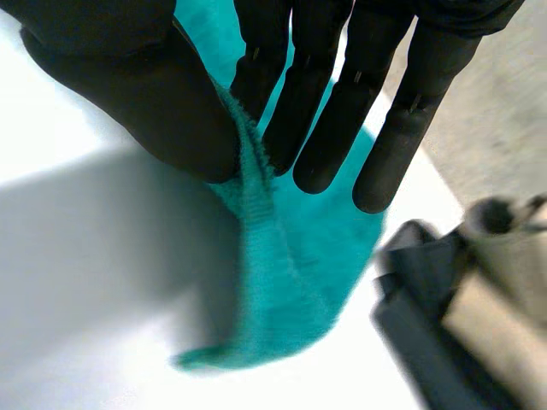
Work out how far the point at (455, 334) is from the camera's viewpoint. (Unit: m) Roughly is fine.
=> It's roughly 0.23 m from the lens.
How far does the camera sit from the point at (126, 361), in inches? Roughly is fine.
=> About 5 in from the camera.
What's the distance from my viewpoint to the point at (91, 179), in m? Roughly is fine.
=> Around 0.16 m.
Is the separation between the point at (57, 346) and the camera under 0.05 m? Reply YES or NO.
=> NO.
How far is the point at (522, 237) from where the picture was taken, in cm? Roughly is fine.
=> Roughly 22 cm from the viewpoint.
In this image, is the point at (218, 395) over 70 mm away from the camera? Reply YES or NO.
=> YES.
